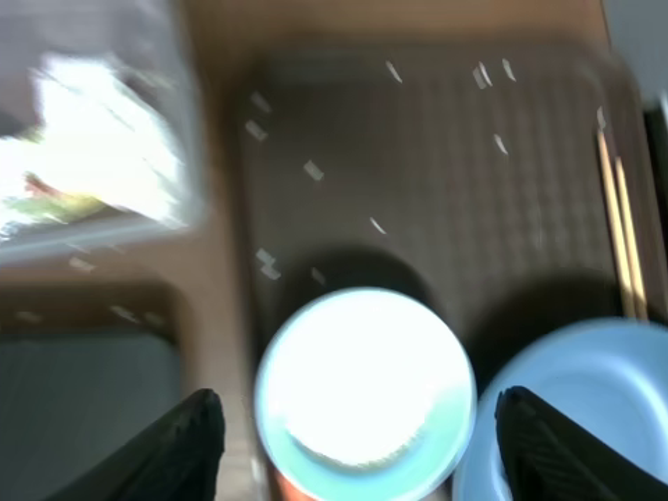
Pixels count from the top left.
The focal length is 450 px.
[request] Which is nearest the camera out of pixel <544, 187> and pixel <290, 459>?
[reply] pixel <290, 459>
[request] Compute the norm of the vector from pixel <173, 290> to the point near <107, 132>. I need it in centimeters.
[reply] 9.9 cm
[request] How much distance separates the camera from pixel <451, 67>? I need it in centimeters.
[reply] 31.5 cm
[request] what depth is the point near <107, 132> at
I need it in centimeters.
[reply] 26.2 cm
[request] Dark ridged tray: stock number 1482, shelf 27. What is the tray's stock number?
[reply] 1482
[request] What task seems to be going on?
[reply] The gripper seems to be reaching for or handling a round container that has something white in it.
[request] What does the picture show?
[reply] A blurry downward view past two dark gripper fingers shows a light blue round container with something white in it, another blue round dish, a dark ridged tray, a pair of thin wooden sticks and a clear container.
